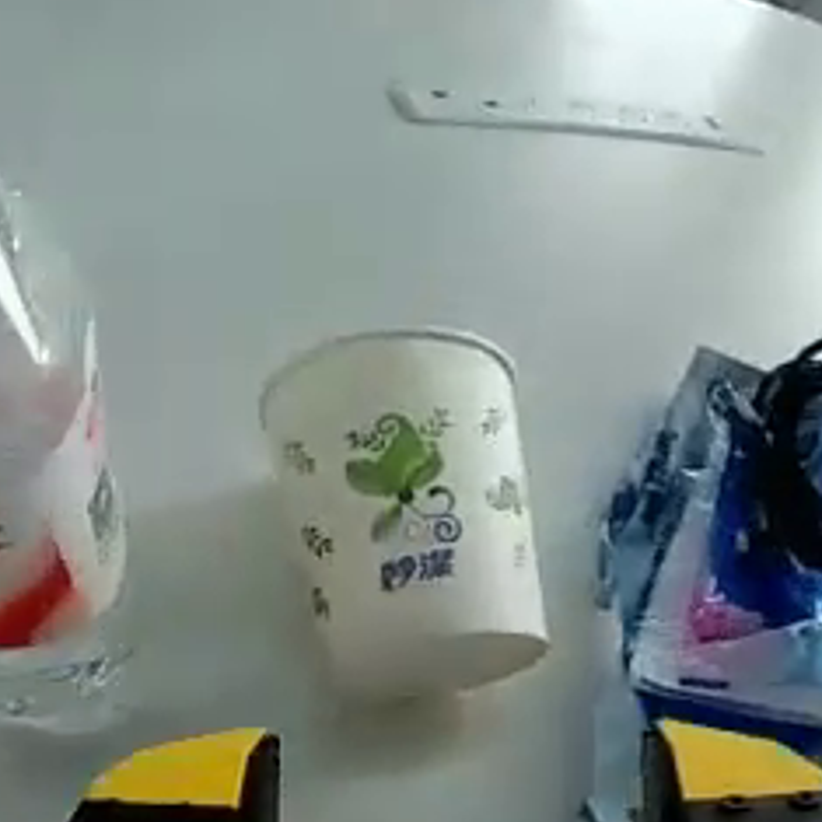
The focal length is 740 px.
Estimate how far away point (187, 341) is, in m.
0.255
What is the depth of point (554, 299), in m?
0.318
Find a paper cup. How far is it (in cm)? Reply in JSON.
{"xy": [390, 428], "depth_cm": 17.2}
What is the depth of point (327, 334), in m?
0.273
